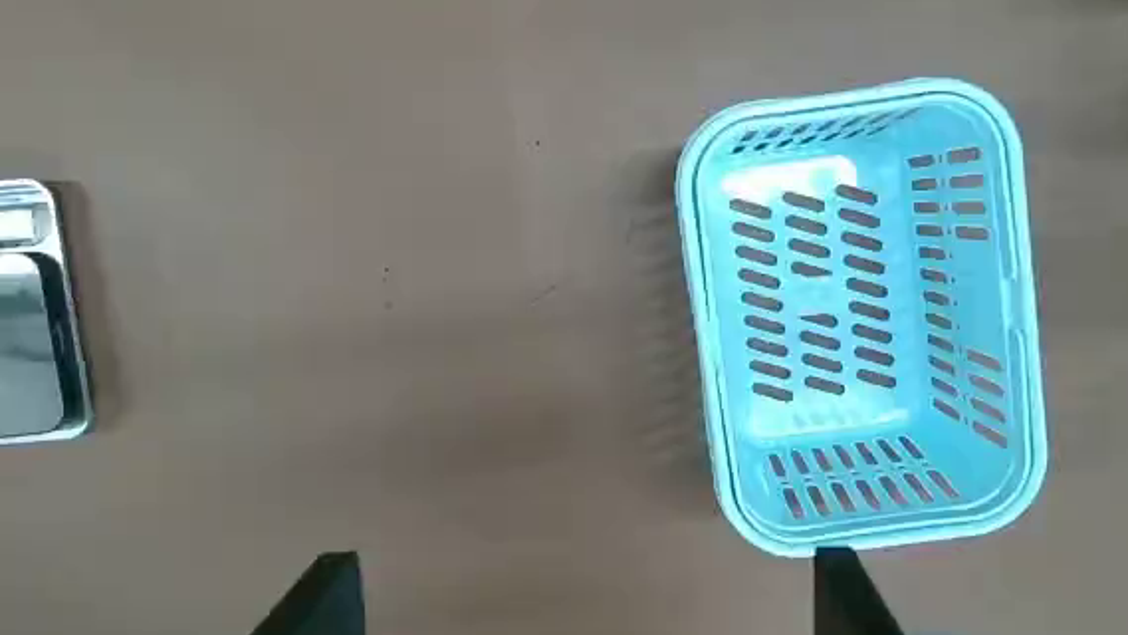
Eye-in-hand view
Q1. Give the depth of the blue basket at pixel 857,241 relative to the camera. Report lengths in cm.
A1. approximately 58.3 cm

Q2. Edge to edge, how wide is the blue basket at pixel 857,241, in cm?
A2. approximately 19.5 cm

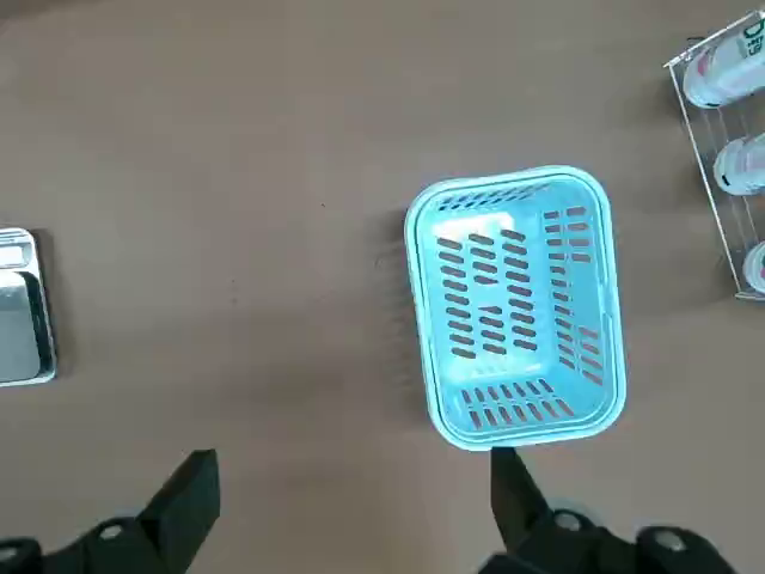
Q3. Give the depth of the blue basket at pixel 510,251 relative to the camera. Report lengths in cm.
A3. approximately 58.8 cm

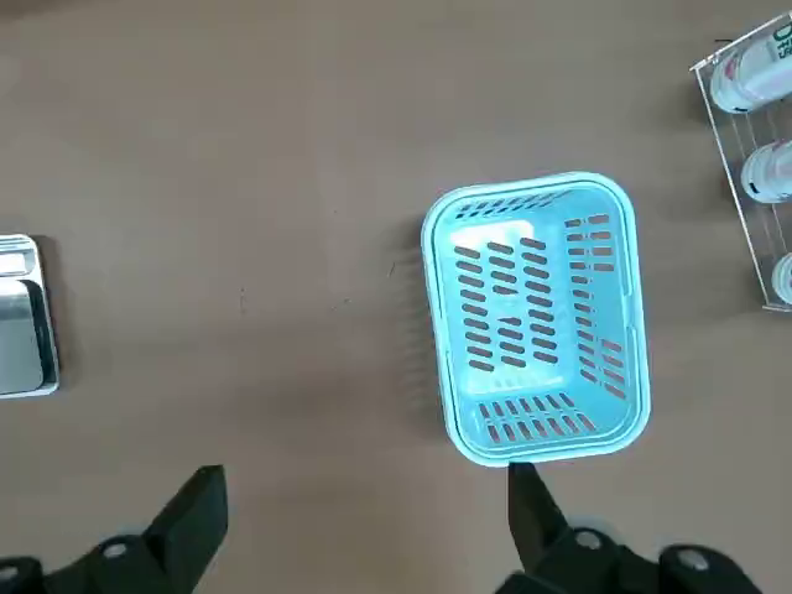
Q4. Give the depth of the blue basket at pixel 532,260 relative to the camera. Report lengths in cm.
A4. approximately 58.8 cm

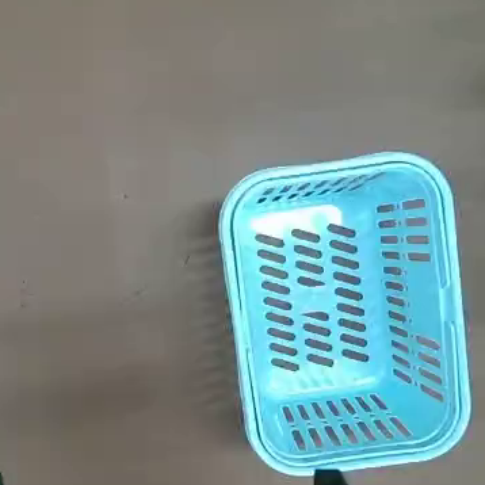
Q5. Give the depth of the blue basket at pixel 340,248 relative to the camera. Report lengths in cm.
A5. approximately 58.7 cm

